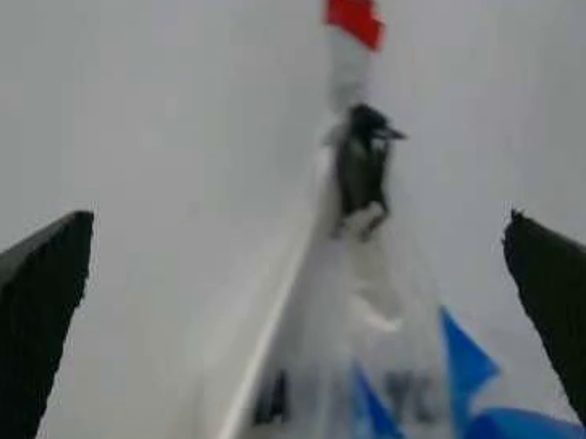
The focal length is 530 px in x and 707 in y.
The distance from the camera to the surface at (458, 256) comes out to 50.6 cm.
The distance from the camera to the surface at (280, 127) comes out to 42.6 cm.
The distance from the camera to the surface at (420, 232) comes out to 48.7 cm.
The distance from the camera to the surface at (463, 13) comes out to 49.7 cm.
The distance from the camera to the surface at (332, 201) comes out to 43.6 cm.
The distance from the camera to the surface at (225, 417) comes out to 37.5 cm.
